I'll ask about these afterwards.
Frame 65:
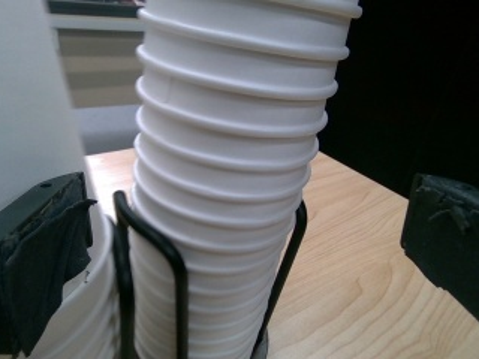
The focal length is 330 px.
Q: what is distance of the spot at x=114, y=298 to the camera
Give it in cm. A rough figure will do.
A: About 12 centimeters
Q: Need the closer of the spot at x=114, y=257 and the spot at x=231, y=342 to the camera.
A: The spot at x=114, y=257
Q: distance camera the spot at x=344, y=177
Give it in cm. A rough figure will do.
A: About 51 centimeters
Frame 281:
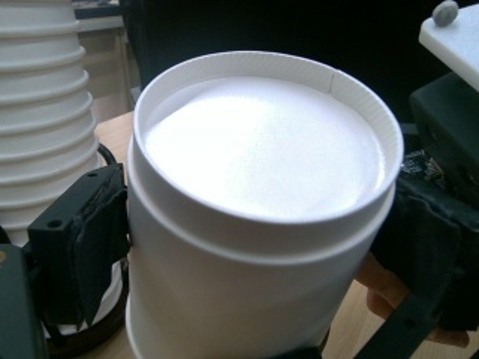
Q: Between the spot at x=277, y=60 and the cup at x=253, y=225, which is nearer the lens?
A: The cup at x=253, y=225
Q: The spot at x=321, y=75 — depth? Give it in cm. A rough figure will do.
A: About 9 centimeters
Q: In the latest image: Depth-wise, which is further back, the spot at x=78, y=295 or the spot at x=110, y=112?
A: The spot at x=110, y=112
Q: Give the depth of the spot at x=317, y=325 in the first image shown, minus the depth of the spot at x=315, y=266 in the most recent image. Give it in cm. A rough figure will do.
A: 20 centimeters
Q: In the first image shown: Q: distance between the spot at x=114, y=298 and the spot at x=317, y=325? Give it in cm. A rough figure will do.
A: About 20 centimeters
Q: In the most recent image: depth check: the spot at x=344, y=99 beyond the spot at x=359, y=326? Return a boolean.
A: False
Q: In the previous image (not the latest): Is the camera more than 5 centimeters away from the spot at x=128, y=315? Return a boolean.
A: True
